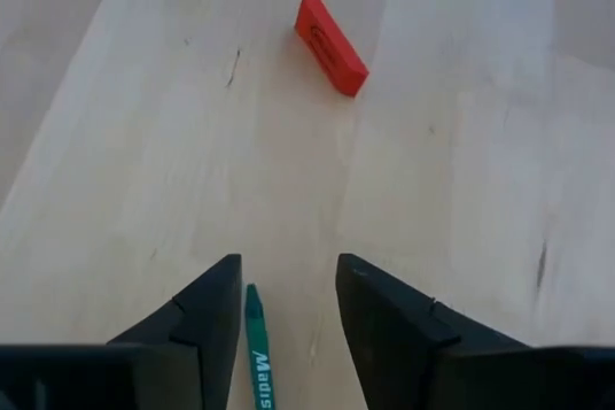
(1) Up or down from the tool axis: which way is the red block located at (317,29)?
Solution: up
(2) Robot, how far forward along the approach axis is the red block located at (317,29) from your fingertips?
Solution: 97 mm
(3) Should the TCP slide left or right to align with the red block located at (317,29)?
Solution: right
